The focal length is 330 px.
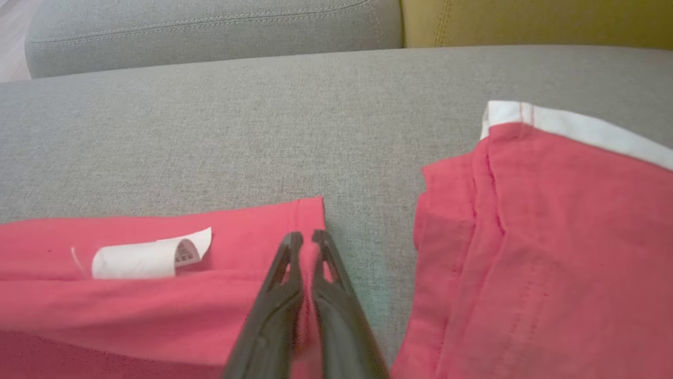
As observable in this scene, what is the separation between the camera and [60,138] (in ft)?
0.773

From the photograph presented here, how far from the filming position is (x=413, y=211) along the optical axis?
0.183 meters

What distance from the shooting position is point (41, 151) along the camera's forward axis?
0.226 meters

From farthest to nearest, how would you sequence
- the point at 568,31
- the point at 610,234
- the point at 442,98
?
the point at 568,31, the point at 442,98, the point at 610,234

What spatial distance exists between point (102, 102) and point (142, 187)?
12.6 cm

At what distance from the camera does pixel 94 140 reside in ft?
0.757

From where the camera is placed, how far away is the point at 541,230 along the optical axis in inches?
4.65

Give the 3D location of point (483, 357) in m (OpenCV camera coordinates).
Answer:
(0.048, 0.055, 0.109)

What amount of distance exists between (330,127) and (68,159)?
0.188 metres

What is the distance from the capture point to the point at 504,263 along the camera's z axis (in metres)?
0.112

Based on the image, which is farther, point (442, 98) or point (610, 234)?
point (442, 98)

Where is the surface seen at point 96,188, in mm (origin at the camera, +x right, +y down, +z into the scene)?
(-155, -1, 200)

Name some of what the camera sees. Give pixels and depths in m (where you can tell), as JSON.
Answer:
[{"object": "garment", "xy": [75, 310]}, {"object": "white label", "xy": [148, 258]}, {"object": "red cloth", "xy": [559, 269], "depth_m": 0.111}]

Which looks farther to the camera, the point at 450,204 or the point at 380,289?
the point at 380,289

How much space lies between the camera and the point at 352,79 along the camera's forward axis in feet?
0.886

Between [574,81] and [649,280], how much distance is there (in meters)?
0.198

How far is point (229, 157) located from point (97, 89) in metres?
0.182

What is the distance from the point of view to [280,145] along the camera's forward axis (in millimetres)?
217
